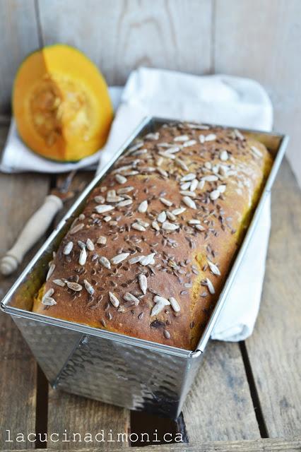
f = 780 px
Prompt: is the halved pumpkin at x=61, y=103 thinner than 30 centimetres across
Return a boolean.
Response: true

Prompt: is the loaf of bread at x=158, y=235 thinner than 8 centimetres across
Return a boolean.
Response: false

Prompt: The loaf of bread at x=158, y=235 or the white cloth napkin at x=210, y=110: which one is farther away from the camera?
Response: the white cloth napkin

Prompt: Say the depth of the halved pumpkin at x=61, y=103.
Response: 818 millimetres

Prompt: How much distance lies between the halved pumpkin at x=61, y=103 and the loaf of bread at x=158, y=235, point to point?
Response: 251 millimetres

